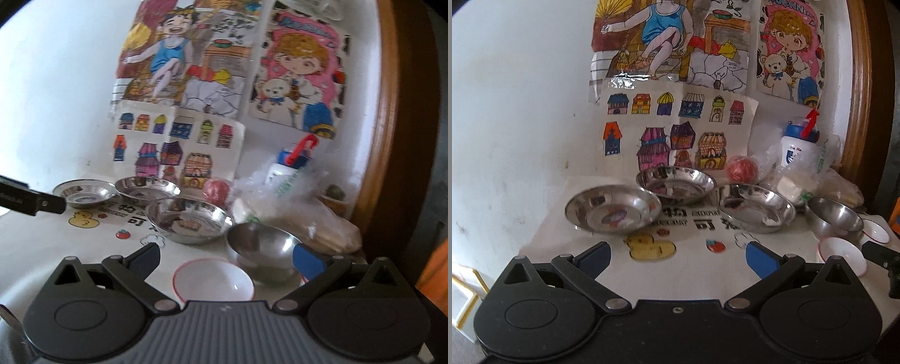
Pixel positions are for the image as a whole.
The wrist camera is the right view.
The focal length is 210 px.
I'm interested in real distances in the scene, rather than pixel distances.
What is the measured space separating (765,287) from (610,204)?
34.2 cm

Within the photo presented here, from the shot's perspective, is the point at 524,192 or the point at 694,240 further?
the point at 524,192

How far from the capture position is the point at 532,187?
1.565 ft

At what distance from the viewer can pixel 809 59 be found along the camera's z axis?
1.462 ft

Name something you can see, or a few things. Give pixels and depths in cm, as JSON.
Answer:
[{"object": "printed table cover", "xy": [699, 269], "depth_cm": 25.5}]

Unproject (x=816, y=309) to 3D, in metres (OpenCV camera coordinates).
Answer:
(0.044, 0.037, 0.048)

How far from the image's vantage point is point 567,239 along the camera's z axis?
0.896ft

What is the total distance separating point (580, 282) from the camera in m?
0.068

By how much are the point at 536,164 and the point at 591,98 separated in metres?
0.226

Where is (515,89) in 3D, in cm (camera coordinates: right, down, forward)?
(-41.1, -25.8, 36.0)

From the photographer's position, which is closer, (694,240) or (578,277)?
(578,277)

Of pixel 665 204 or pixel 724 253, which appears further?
pixel 665 204

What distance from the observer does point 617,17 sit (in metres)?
0.335

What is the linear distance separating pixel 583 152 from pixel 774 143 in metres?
0.500

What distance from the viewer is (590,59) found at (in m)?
0.379

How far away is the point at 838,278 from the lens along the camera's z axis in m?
0.071

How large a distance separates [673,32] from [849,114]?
594 mm

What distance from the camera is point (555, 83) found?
0.384 m
